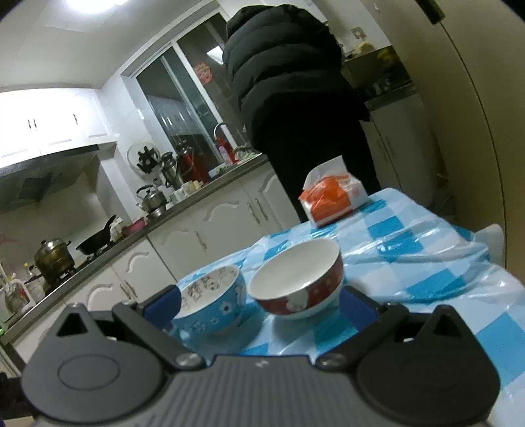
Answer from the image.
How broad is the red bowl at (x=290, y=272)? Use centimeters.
9.0
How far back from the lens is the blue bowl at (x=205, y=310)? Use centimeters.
25.1
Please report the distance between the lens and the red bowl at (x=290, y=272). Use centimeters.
27.4
